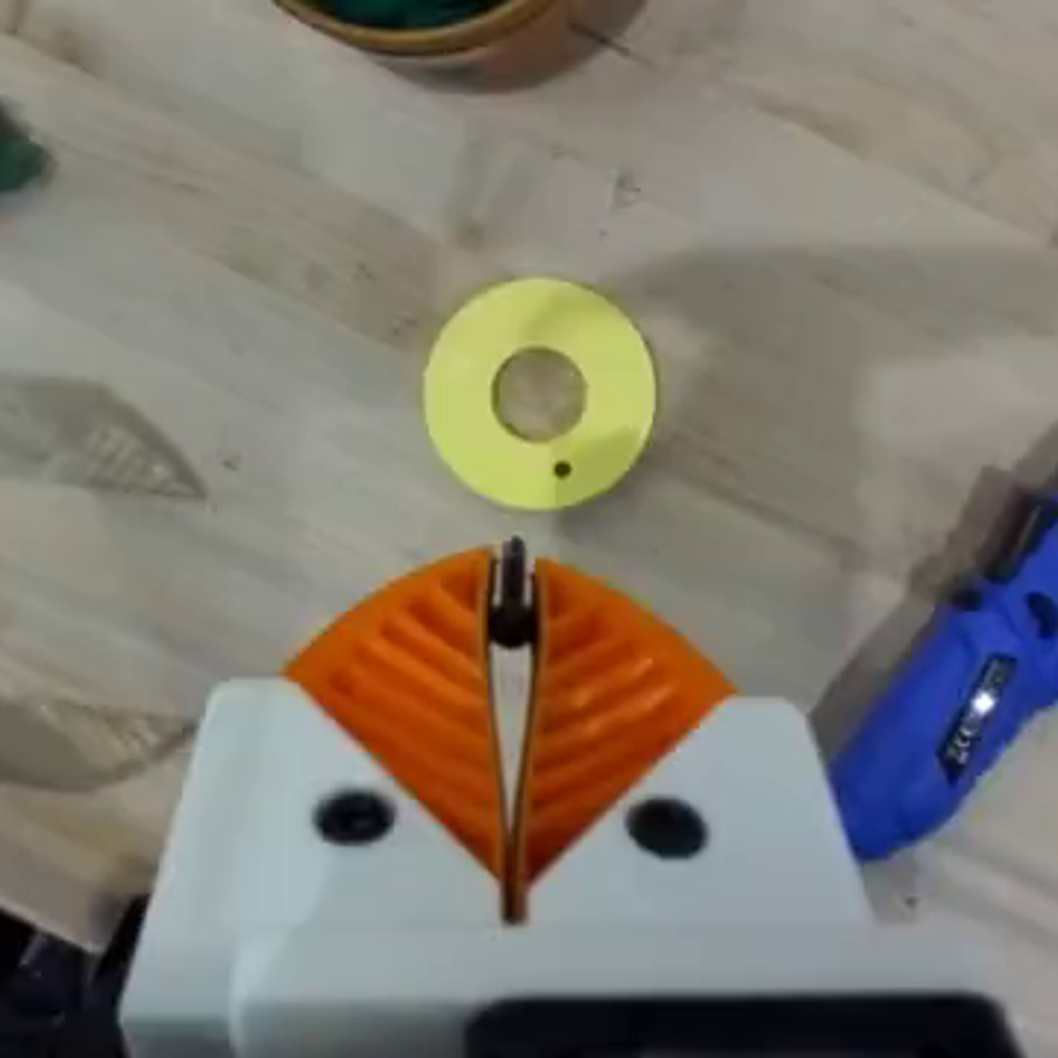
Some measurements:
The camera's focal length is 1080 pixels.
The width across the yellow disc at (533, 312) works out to 87 mm.
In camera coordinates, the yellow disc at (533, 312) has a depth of 402 mm.
